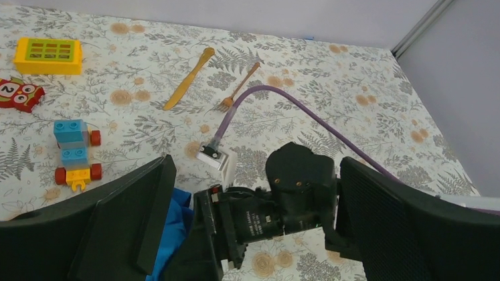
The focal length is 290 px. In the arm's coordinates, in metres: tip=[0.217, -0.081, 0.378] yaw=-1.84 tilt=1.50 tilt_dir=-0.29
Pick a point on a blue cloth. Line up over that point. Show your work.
Blue cloth: at (180, 214)
Going straight down, the gripper lands at: (193, 250)
Gap right in the image ~ -0.015 m
Gap up in the image ~ 0.067 m
Image right, in the arm's axes = (cos(yaw), sin(yaw)) = (cos(-1.84), sin(-1.84)) = (-0.266, -0.964)
Image up, in the arm's axes = (-sin(yaw), cos(yaw)) = (0.964, -0.266)
Move = gap right * image right + gap up * image up = -0.015 * (-0.266, -0.964) + 0.067 * (0.964, -0.266) = (0.069, -0.003) m
Target = tip + move = (0.217, -0.081) + (0.069, -0.003) = (0.286, -0.084) m
Distance to move = sqrt(0.069**2 + (-0.003)**2) = 0.069 m
Lined up before moving (within 0.02 m)? 0.069 >= 0.02, so no
